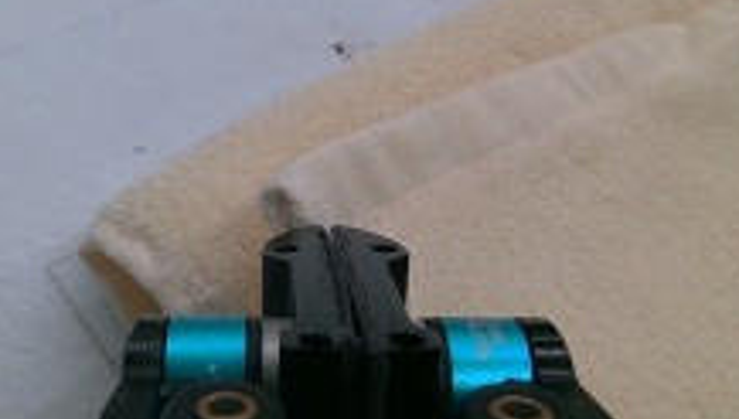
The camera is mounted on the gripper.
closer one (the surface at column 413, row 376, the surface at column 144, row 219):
the surface at column 413, row 376
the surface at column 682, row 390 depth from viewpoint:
6.1 inches
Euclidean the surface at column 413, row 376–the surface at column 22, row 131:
4.6 inches
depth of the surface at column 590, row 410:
3.2 inches
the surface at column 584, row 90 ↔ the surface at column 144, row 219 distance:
4.9 inches
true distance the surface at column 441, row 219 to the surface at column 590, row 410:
3.4 inches
